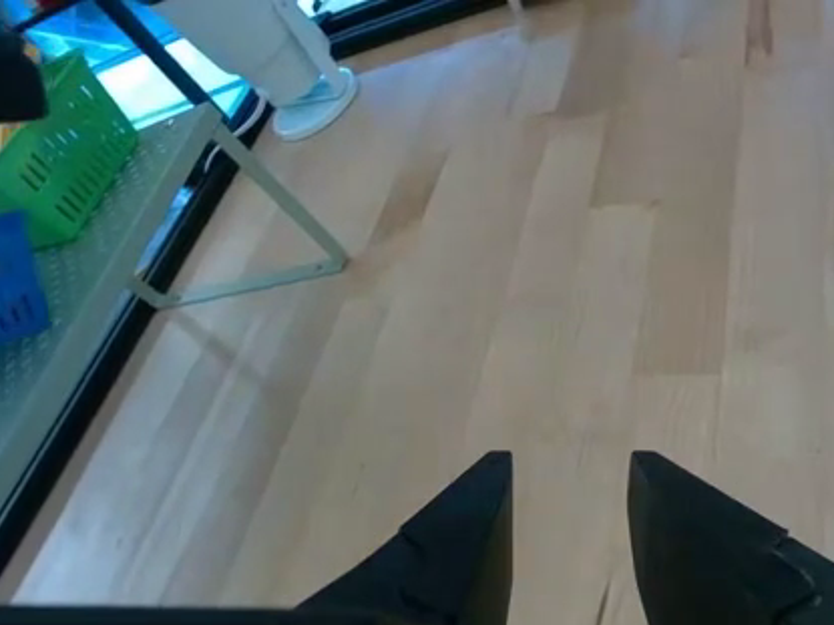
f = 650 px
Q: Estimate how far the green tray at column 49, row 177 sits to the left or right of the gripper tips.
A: 26.9 cm to the left.
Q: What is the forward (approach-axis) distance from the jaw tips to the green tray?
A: 27.9 cm or so.
